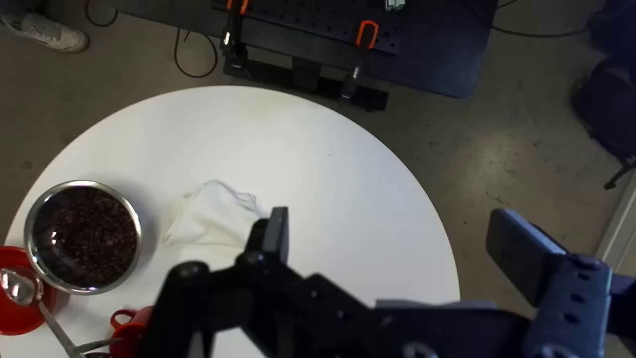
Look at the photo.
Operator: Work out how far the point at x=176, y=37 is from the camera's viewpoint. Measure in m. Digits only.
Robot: 1.485
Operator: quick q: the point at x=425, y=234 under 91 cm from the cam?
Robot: yes
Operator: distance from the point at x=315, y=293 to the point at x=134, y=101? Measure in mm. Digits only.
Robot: 1644
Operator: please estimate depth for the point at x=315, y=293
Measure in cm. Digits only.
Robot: 9.1
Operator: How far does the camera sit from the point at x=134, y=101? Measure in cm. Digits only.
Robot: 150.9
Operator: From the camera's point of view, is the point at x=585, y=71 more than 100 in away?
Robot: no
